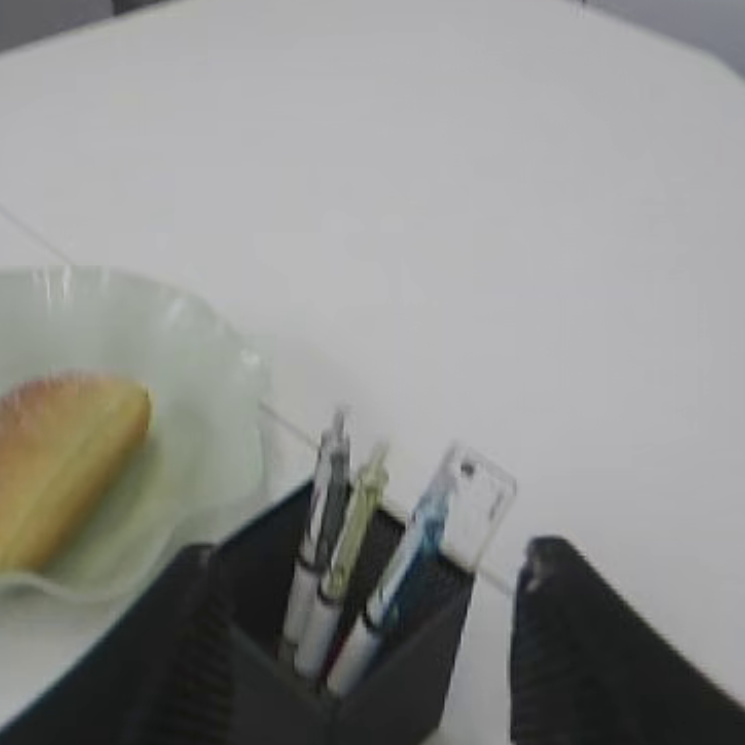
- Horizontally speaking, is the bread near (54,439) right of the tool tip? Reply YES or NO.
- NO
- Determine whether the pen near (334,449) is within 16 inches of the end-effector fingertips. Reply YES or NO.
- YES
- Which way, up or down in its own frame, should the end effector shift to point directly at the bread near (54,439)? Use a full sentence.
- For pointing at the bread near (54,439), the required vertical shift in gripper coordinates is down.
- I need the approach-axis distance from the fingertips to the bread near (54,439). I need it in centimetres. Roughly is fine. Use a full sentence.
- Depth-wise, along the approach, the bread near (54,439) lies in front of the fingers by 29 centimetres.
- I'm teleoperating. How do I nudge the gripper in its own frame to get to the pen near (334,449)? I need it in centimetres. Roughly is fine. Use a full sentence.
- Using the gripper's own axes, the move from the fingertips to the pen near (334,449) is 1 centimetre to the left, 11 centimetres down and 22 centimetres forward.
